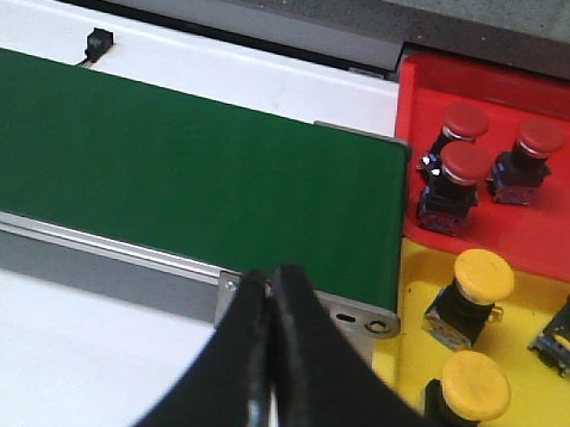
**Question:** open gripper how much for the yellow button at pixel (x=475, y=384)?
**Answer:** 3.6 centimeters

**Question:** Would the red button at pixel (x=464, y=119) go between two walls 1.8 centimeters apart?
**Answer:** Nope

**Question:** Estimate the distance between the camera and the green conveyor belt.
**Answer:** 40.6 centimeters

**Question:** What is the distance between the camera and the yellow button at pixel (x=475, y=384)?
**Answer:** 31.9 centimeters

